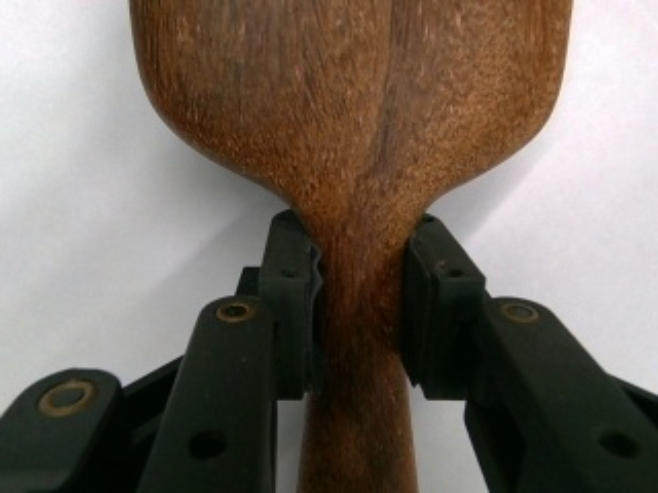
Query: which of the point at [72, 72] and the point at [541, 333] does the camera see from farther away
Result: The point at [72, 72].
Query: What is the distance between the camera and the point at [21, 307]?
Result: Approximately 10.5 cm.
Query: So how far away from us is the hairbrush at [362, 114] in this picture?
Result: Approximately 6.9 cm.
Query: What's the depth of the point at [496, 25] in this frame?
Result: Approximately 7.0 cm.
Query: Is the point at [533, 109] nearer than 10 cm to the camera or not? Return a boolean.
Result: True
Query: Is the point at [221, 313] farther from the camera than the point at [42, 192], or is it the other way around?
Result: The point at [42, 192].
